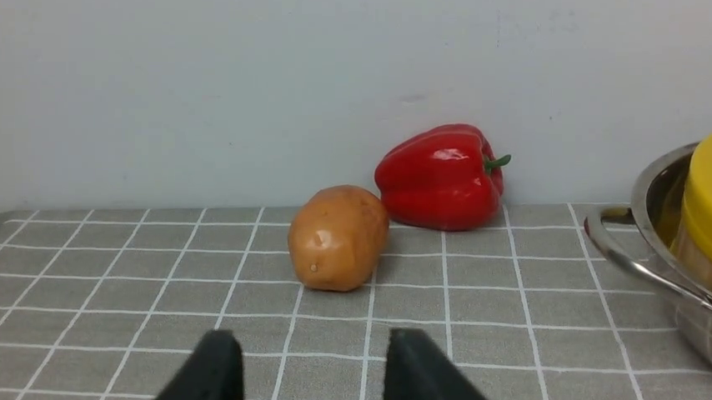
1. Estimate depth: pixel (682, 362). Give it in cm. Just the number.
41.9
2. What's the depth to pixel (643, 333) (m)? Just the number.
0.443
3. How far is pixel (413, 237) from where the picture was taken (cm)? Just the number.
54.5
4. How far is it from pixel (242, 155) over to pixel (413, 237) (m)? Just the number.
0.149
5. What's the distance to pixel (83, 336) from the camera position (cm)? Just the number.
44.7
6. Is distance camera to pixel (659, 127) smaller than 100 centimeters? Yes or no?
yes
